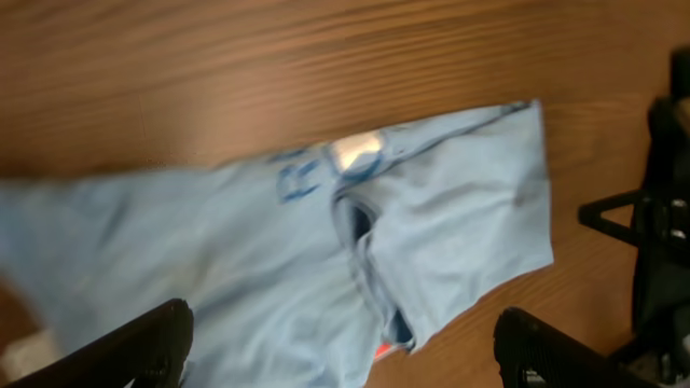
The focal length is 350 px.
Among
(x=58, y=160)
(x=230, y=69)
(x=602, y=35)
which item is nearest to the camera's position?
(x=58, y=160)

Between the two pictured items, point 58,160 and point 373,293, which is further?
point 373,293

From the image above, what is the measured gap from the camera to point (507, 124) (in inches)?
14.45

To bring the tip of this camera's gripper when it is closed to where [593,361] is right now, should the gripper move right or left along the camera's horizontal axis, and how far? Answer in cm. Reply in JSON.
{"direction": "right", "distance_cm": 4.7}

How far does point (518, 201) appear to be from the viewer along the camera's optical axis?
14.66 inches

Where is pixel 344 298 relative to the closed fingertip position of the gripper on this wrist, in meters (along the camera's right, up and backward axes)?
(-0.001, -0.056, -0.208)

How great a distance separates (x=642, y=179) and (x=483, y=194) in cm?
32.7

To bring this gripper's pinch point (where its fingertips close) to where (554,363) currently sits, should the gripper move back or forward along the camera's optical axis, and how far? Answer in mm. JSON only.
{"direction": "back", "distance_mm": 26}

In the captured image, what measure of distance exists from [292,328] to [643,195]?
0.288 meters

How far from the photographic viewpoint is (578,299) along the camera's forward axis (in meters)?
0.462

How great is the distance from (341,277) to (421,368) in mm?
144

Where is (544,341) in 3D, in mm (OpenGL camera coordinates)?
(42, -31, -73)

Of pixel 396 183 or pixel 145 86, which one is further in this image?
pixel 396 183

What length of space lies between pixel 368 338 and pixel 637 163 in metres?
0.470

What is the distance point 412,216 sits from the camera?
0.326 metres

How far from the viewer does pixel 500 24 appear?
0.362 meters

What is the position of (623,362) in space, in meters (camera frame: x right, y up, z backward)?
(0.401, -0.243, -0.501)

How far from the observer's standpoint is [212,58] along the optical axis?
248 mm

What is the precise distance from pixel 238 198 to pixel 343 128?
4.22 inches

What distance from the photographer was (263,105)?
10.47 inches

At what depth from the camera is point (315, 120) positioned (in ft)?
0.935

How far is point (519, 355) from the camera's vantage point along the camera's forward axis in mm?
83

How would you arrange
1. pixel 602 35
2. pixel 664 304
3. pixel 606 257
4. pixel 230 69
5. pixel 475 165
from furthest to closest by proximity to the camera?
pixel 664 304 > pixel 606 257 > pixel 602 35 > pixel 475 165 > pixel 230 69

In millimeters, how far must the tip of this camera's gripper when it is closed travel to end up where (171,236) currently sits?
179

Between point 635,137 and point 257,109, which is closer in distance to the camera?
point 257,109

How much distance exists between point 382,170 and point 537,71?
0.234m

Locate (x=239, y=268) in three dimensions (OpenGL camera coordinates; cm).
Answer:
(-7.8, -5.4, -25.7)
